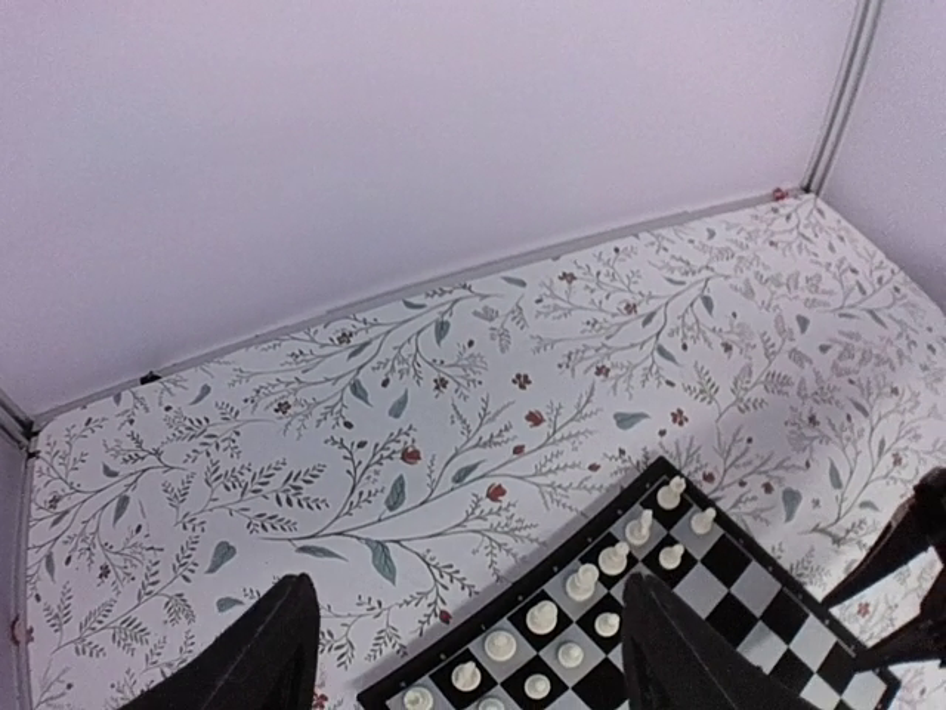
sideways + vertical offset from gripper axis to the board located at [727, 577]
To center the board located at [727, 577] on the tool axis, the gripper moves 7.2 in right and 7.4 in down.
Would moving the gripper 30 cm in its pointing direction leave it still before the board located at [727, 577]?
No.
